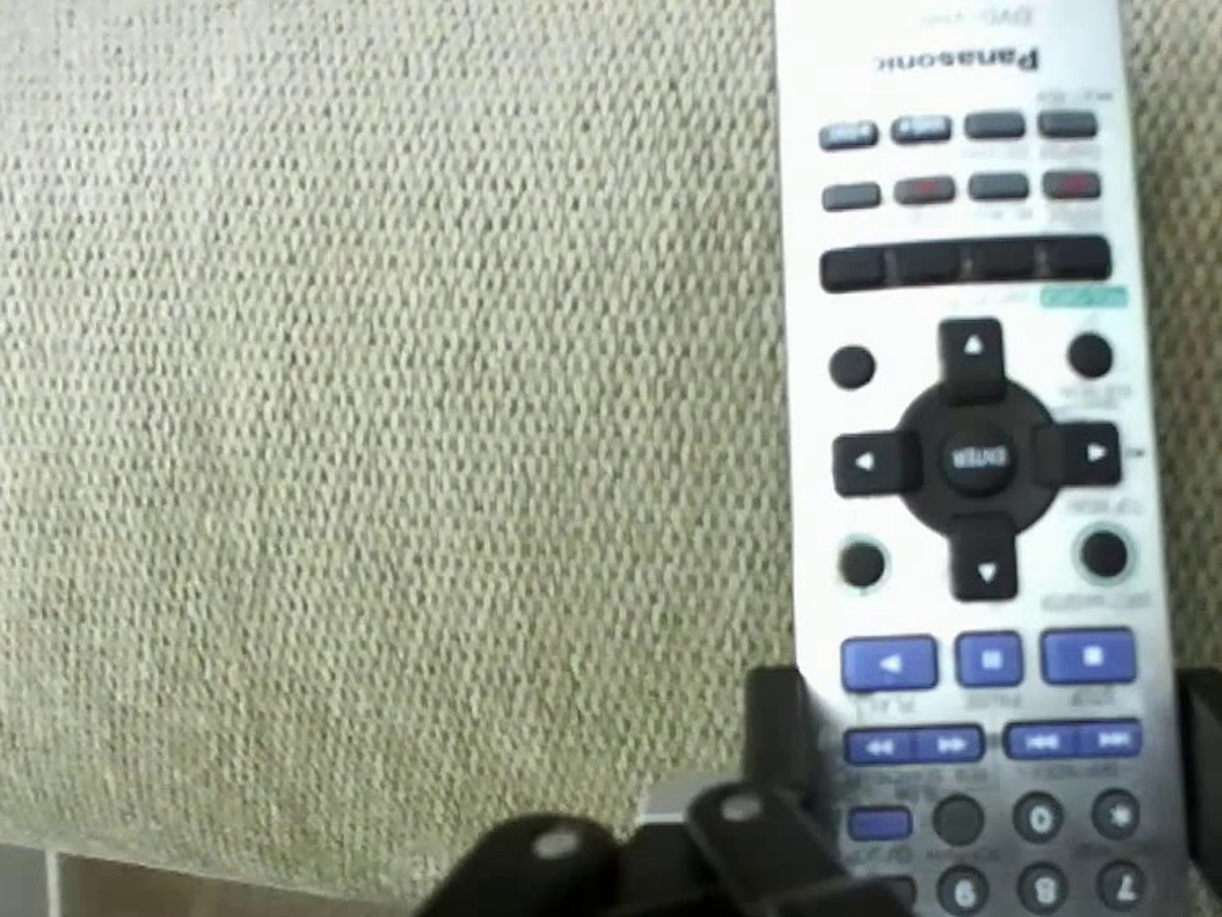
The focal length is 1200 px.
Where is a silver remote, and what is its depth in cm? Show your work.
Position in the image: (971, 426)
Edge pixels: (793, 510), (1158, 482)
Apparent size = √((1158 - 793)² + (510 - 482)²) = 366 px
Real size ≈ 5.1 cm
Distance = focal length · real size / apparent size = 1200 · 5.1 / 366 = 16.7 cm
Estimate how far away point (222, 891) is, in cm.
110.8
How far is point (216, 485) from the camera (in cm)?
23.2
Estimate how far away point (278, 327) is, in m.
0.225
